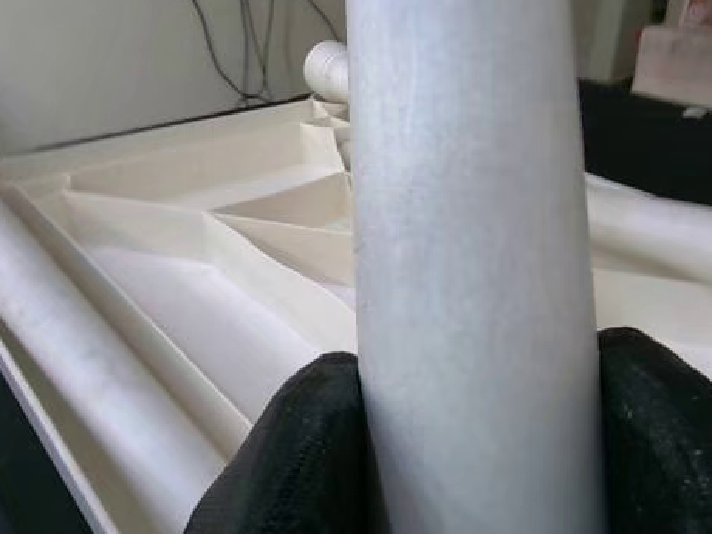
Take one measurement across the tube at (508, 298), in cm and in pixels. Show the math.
Real size ≈ 3.1 cm
Opposite edges: (357, 304), (592, 296)
Apparent size = √((592 - 357)² + (304 - 296)²) = 235 px
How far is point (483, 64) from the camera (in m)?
0.078
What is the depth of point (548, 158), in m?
0.079
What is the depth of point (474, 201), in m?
0.076
